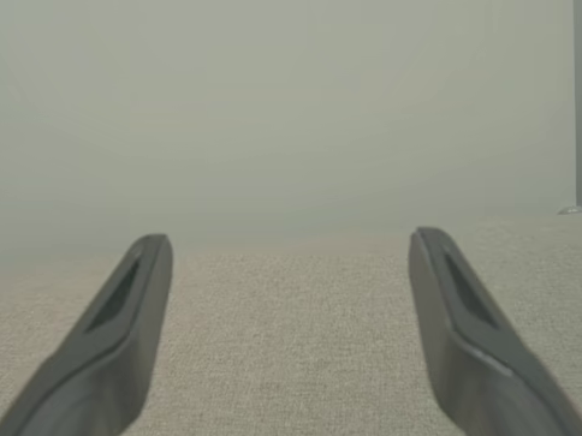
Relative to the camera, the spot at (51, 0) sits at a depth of 81.1 cm.
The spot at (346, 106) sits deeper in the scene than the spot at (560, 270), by 37.7 cm.
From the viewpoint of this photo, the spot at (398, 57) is 76.6 cm away.
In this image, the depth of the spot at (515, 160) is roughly 78.7 cm.
